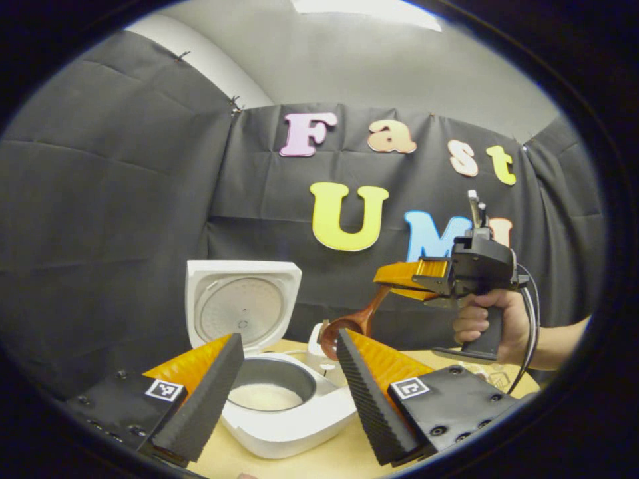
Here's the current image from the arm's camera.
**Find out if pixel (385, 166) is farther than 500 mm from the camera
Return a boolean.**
True

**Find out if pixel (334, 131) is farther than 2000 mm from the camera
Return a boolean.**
False

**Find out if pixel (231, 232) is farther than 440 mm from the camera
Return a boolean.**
True

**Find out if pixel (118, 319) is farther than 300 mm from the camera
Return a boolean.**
True

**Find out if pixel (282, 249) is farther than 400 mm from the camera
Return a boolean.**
True

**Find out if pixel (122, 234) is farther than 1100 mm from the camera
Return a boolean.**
False

